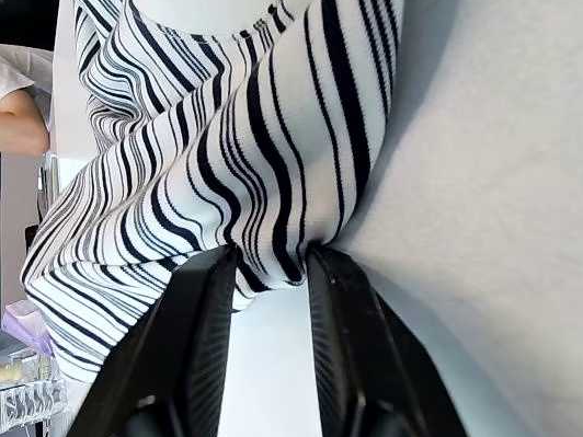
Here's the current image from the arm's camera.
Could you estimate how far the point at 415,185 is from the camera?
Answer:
0.081 m
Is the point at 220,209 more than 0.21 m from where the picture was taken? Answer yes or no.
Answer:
No
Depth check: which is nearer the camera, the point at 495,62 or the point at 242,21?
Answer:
The point at 495,62
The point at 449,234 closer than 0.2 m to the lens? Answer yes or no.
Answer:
Yes
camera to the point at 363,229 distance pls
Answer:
0.090 m
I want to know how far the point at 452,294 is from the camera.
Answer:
0.074 m
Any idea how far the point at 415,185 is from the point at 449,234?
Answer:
0.014 m
